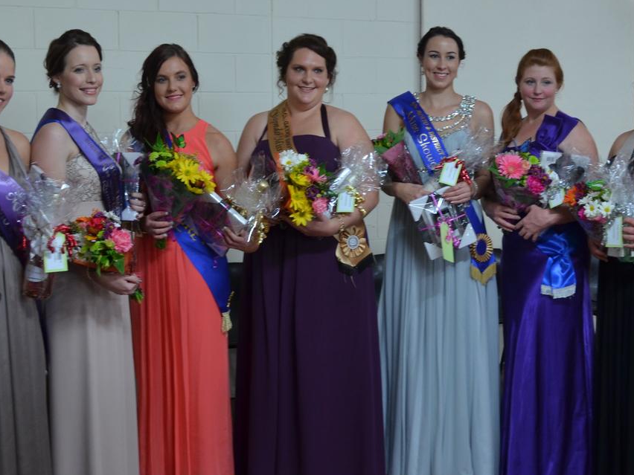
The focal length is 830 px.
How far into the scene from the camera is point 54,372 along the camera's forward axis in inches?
97.2

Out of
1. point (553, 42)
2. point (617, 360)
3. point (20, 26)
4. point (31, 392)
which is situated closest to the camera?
point (31, 392)

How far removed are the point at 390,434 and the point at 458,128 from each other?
1.14 metres

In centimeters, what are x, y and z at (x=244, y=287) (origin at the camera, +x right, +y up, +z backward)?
(-26, -18, -293)

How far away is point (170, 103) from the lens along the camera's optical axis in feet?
9.17

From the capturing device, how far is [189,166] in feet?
8.42

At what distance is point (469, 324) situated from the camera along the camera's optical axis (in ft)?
9.70

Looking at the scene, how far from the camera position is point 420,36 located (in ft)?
15.9

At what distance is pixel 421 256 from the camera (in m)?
2.99

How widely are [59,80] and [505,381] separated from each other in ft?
6.01

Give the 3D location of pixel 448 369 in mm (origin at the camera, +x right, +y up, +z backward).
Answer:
(467, -471, -2963)

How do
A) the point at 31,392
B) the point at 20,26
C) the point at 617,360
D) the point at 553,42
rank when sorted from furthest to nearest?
the point at 553,42 → the point at 20,26 → the point at 617,360 → the point at 31,392

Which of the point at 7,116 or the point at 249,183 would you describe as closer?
the point at 249,183

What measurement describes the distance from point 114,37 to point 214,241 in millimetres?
1976

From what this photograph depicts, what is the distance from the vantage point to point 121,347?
2.55 metres

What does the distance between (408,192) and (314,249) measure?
1.31 ft

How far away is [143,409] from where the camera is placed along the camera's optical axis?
279 centimetres

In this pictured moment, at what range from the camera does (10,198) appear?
233 cm

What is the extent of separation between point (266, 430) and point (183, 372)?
34 centimetres

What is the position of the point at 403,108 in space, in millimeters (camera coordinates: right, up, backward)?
(318, 475, -3051)

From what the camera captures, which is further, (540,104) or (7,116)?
(7,116)

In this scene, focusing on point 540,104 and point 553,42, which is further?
point 553,42

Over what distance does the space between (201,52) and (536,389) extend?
259 cm
